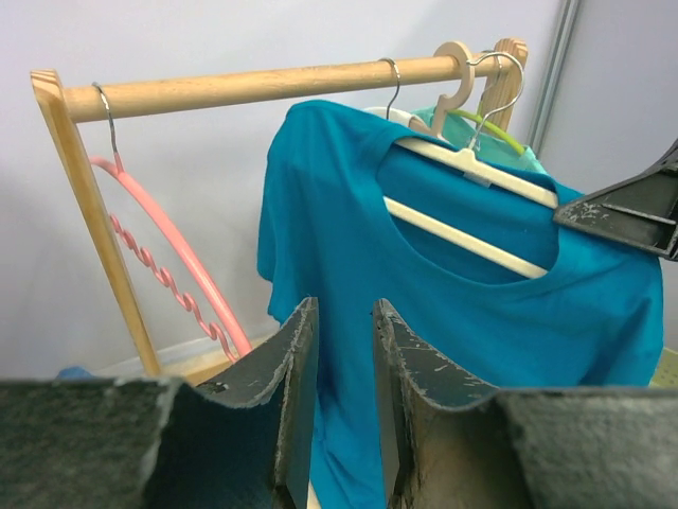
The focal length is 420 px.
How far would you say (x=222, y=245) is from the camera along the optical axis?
2.630ft

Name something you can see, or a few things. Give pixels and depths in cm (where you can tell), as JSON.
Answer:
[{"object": "rail", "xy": [233, 87], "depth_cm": 38.0}, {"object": "hanger", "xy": [498, 175]}]

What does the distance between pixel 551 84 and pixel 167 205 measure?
847mm

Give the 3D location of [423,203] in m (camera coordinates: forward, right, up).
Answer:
(0.354, 0.067, 0.044)

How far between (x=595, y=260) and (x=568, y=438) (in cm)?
33.4

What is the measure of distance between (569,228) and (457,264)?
92 millimetres

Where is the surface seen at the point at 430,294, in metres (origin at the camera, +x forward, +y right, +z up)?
(0.358, 0.075, -0.034)

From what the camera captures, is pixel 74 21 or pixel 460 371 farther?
pixel 74 21

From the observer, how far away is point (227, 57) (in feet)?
2.10

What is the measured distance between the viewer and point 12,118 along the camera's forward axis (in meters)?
0.56

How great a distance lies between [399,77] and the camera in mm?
455

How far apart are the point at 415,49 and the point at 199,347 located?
28.94 inches

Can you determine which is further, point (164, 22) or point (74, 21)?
point (164, 22)

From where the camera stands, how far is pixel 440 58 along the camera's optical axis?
487mm

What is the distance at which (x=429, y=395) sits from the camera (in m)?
0.07

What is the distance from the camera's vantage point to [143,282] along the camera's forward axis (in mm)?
767

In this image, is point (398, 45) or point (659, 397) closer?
point (659, 397)

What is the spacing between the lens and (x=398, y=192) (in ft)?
1.18
